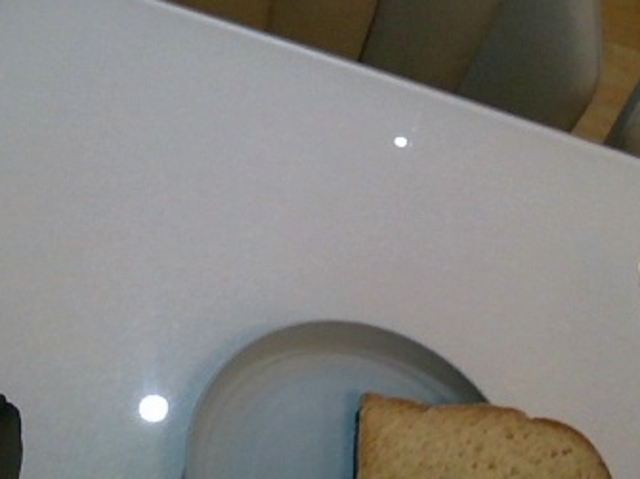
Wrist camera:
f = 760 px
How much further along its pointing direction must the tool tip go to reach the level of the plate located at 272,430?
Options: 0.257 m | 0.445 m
0.257 m
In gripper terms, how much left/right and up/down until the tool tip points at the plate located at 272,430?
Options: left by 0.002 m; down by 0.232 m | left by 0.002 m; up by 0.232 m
left by 0.002 m; down by 0.232 m
